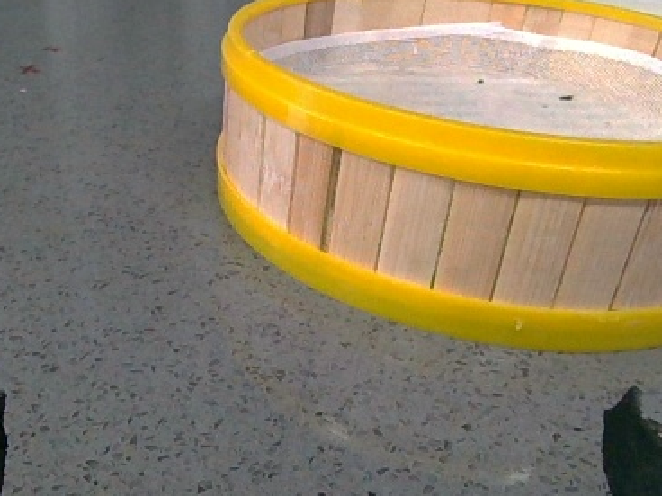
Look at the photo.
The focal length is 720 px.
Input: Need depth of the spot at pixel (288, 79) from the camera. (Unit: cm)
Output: 22.7 cm.
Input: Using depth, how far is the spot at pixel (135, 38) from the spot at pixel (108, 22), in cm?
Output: 5.5 cm.
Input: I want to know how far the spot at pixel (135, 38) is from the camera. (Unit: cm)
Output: 50.5 cm.
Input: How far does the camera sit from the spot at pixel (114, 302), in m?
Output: 0.226 m.
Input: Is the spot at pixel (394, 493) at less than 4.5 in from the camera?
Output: No.
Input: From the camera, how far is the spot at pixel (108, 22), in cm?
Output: 54.3 cm.
